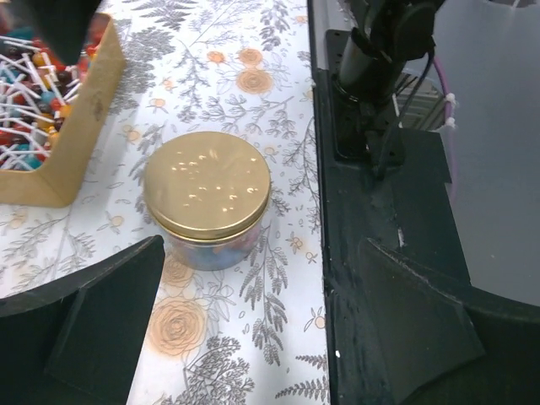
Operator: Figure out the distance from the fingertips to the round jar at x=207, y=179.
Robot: Roughly 8.1 centimeters.
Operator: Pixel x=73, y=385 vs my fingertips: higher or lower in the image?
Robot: Lower.
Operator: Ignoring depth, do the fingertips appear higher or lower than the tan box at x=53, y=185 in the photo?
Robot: Lower.
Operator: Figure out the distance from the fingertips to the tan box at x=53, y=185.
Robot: Roughly 18.5 centimeters.
